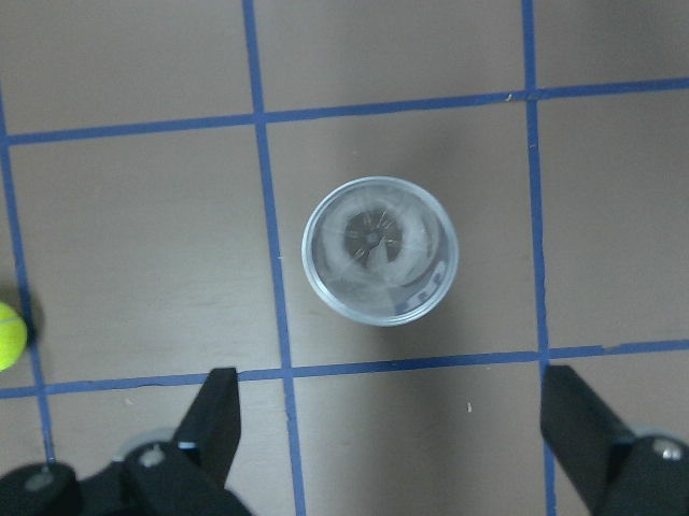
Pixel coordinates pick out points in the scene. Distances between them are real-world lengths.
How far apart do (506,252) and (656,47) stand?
0.715 feet

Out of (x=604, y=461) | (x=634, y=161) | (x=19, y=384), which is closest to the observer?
(x=604, y=461)

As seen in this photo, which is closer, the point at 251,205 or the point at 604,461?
the point at 604,461

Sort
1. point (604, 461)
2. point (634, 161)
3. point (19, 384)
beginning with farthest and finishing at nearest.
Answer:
point (19, 384)
point (634, 161)
point (604, 461)

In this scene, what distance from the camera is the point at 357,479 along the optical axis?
1.573 ft

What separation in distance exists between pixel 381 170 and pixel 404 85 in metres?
0.077

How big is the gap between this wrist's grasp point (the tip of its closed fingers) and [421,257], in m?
0.305

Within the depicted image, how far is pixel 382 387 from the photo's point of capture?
470 mm

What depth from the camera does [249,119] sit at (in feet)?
1.473

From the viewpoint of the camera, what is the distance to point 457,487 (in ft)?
1.569

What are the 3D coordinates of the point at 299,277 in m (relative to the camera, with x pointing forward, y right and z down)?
(0.462, -0.049, 0.020)

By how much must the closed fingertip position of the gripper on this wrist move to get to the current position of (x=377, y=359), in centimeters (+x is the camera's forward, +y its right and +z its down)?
(30.8, 1.1, 5.8)

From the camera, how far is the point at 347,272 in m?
0.460

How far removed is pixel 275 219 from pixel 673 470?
1.293 ft

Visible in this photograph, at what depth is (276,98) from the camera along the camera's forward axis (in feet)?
1.465

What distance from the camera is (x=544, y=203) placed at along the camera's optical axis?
45.0cm

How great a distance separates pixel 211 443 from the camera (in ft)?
0.382

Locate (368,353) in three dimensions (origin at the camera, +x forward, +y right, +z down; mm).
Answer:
(467, 14, 90)

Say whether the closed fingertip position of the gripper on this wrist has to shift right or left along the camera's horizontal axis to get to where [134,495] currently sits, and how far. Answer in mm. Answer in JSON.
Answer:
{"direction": "left", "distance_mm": 50}

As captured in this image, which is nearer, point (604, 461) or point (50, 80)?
point (604, 461)

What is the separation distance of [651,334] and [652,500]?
442 millimetres

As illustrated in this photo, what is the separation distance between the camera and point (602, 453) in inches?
4.26

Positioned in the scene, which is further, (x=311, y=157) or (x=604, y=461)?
(x=311, y=157)

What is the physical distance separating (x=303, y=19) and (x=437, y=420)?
0.383 meters

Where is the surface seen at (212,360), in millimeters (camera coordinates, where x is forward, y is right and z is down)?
(471, -132, 98)

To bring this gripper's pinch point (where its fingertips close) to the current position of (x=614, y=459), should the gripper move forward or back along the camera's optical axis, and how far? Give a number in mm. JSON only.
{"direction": "back", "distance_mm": 53}

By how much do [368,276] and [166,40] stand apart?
276 millimetres
